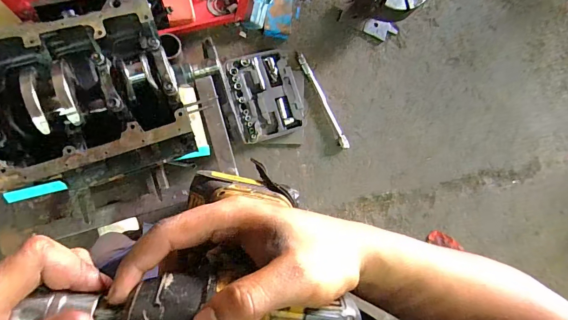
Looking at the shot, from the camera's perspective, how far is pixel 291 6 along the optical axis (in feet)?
4.556

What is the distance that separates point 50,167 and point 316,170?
37.86 inches

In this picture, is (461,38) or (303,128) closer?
(303,128)

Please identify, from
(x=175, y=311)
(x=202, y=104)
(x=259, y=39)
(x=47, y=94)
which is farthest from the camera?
(x=259, y=39)

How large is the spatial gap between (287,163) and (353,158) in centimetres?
28.6

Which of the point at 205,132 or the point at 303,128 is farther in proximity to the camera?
the point at 303,128

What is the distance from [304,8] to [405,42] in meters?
0.475

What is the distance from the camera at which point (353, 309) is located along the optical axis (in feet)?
0.636

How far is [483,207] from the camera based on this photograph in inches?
62.31

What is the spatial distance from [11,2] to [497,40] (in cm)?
178.9

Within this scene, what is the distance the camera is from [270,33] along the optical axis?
1.348m

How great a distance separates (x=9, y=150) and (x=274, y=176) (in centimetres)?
85.9

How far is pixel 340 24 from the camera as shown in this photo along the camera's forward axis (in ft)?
4.728

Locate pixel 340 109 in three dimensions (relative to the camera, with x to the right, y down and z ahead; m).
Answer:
(0.241, -0.215, 1.450)

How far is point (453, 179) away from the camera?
4.989 ft

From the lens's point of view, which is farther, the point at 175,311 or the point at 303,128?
the point at 303,128

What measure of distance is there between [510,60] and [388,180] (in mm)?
831

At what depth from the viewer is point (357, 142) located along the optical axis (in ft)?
4.744

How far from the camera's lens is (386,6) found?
1.261m

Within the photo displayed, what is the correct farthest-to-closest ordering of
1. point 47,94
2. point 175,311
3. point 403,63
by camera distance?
point 403,63
point 47,94
point 175,311

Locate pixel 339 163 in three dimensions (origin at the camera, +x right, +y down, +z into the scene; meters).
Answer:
(0.231, 0.014, 1.423)

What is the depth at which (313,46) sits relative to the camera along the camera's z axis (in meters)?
1.412

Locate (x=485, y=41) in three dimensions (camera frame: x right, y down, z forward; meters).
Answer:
(0.915, -0.541, 1.560)
